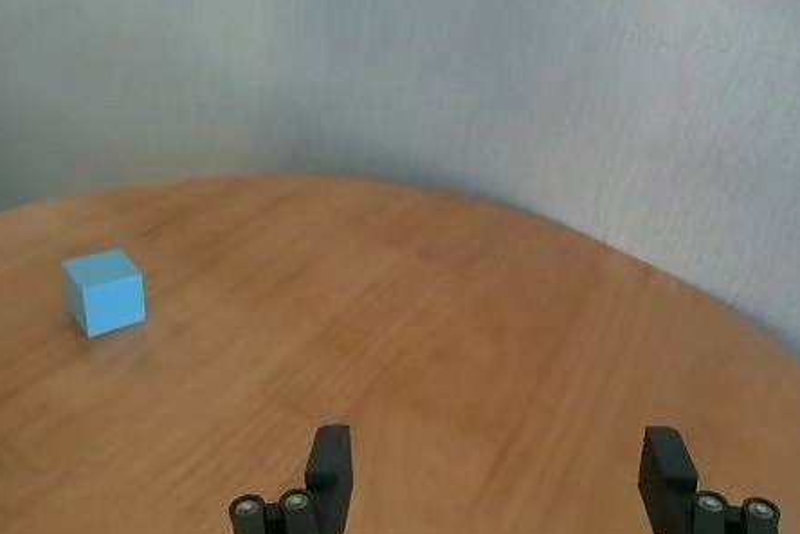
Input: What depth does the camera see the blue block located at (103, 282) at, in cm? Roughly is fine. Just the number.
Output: 36
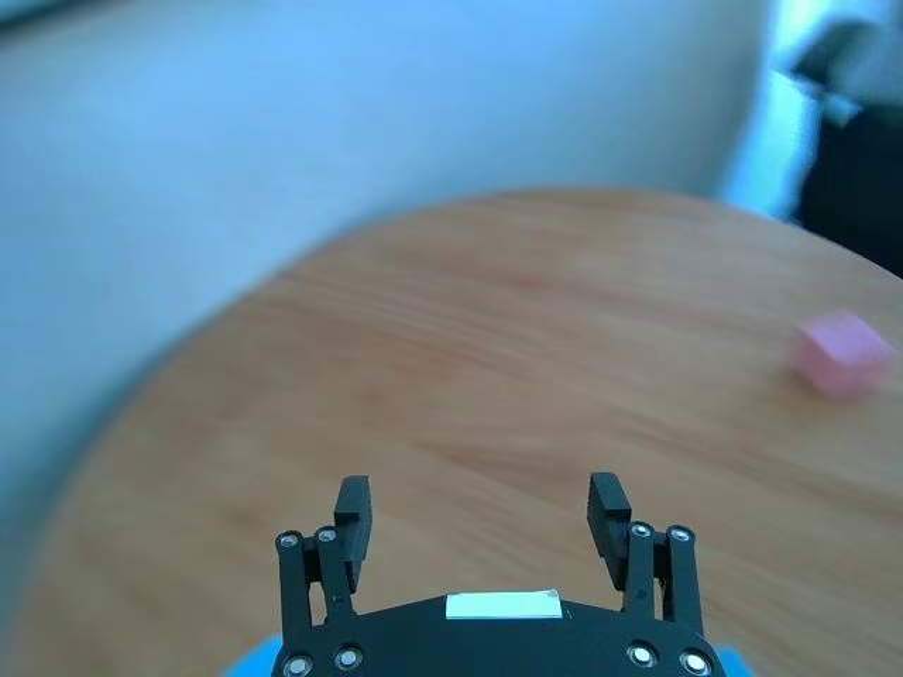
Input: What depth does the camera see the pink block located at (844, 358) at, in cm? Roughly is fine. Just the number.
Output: 29
